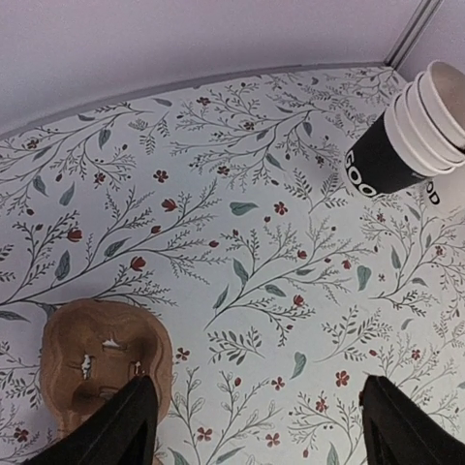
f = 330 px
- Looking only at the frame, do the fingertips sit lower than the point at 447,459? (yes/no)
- No
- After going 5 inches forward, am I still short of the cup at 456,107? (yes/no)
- Yes
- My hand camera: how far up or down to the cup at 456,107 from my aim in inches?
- Up by 3.1 inches
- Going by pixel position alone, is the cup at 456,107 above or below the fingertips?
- Above
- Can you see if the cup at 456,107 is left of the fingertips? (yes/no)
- No
